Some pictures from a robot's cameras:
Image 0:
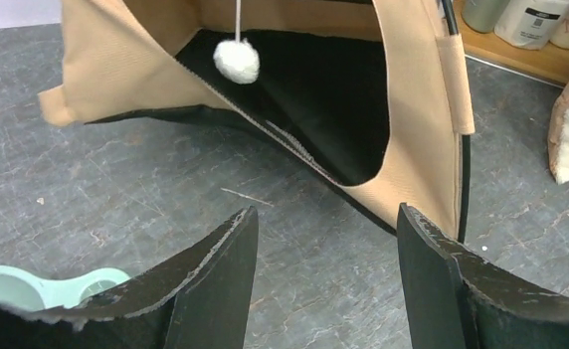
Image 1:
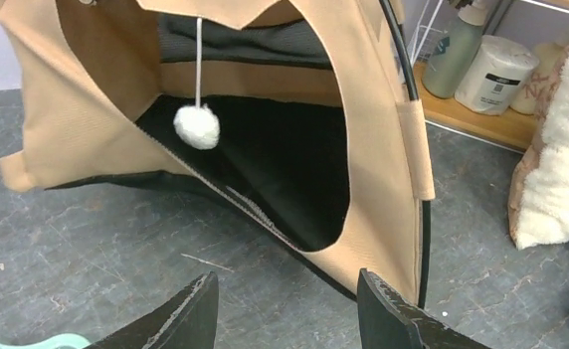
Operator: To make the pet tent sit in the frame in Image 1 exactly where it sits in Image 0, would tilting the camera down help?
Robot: yes
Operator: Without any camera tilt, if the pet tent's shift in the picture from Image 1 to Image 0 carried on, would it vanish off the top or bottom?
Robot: top
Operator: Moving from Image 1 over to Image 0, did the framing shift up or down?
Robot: down
